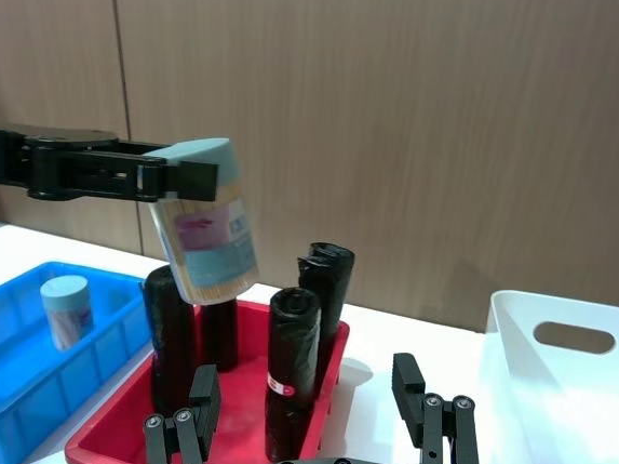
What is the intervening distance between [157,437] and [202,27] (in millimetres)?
578

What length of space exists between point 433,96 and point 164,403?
1.465 feet

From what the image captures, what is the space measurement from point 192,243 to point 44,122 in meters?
0.68

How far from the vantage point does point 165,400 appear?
38.1 centimetres

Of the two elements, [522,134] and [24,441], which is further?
[522,134]

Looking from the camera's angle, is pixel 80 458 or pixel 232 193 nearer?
pixel 232 193

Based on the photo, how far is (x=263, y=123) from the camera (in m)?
0.60

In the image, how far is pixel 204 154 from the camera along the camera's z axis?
0.20 m

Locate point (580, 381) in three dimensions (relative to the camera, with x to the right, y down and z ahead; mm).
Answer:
(302, 166, 477)

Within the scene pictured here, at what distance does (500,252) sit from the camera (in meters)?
0.55

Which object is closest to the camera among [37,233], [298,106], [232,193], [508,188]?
[232,193]

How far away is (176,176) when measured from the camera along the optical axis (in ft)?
0.63

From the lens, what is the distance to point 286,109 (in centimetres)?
58.1

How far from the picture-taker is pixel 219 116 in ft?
2.03

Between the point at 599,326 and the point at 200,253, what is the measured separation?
0.44m

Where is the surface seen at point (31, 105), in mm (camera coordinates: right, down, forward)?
(-484, -220, 723)

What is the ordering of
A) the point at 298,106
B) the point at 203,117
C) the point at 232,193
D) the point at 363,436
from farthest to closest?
the point at 203,117 > the point at 298,106 > the point at 363,436 > the point at 232,193

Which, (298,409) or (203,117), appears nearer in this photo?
(298,409)

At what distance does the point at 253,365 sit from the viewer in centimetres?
49.9

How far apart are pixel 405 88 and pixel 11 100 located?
26.83 inches

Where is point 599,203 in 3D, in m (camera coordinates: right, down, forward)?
(0.333, -0.032, 0.496)

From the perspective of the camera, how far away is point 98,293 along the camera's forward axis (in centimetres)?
55.6

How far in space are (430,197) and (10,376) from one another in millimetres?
541
